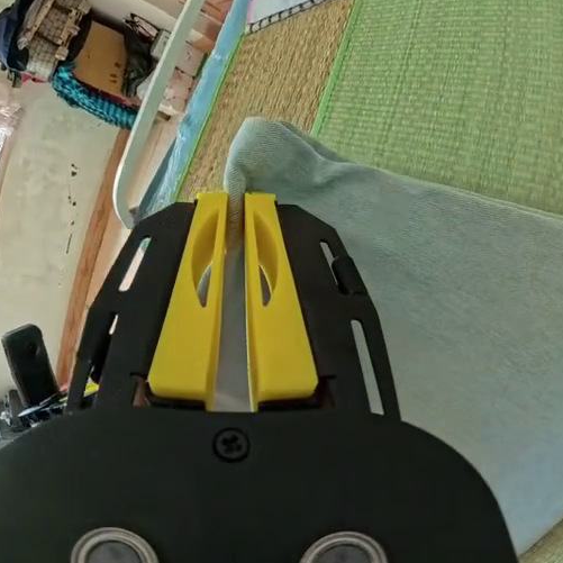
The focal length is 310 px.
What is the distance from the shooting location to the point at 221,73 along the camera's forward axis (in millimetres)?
576

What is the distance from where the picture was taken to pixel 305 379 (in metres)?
0.07

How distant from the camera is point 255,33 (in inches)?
20.13

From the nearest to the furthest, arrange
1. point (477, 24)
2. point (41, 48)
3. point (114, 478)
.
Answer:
point (114, 478)
point (477, 24)
point (41, 48)

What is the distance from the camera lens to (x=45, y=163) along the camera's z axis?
2163 millimetres

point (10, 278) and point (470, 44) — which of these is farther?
point (10, 278)

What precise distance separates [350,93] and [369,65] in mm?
48

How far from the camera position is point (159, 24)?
1.40 metres

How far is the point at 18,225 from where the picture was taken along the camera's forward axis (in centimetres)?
227.5

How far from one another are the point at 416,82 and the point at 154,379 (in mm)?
400

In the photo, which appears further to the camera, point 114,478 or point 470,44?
point 470,44

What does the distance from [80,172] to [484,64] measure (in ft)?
10.19

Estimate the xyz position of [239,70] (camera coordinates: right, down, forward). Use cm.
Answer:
(-7.6, -42.2, 53.8)

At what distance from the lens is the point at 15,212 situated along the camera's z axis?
2200 millimetres

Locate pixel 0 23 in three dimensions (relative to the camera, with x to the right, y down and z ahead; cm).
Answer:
(-168.3, -146.0, 94.4)

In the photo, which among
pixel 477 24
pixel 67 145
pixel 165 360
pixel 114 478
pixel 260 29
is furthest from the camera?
pixel 67 145

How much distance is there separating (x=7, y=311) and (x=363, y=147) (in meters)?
3.73

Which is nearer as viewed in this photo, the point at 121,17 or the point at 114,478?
the point at 114,478

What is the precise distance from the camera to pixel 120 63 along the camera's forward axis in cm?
155.3

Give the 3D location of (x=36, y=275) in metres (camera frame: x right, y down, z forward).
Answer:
(-2.458, 0.070, 2.618)

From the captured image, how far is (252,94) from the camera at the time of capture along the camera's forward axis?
50.9 centimetres

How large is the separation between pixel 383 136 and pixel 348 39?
17.9 centimetres

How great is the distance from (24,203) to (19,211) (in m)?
0.09
